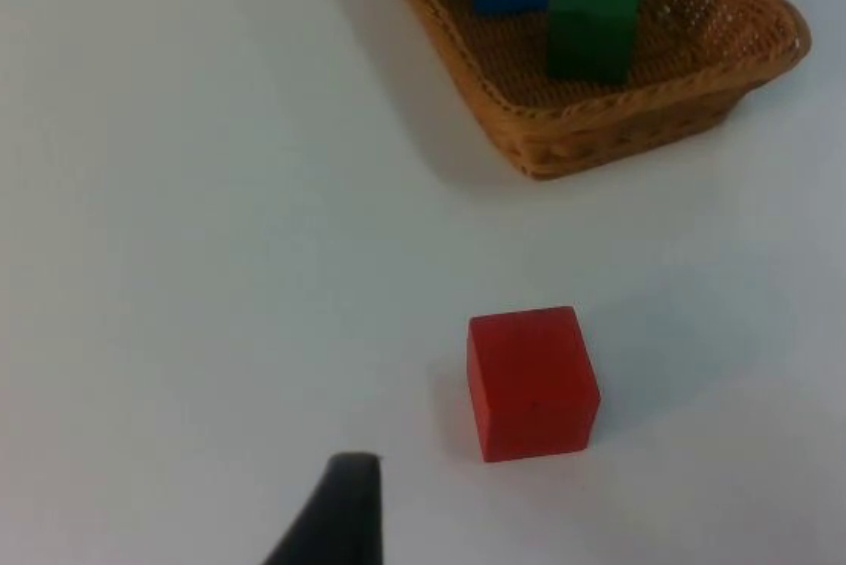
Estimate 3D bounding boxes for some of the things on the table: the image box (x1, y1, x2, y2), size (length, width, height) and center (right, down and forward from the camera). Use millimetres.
- red cube: [468, 308, 600, 462], [51, 50, 49], [47, 50, 434] mm

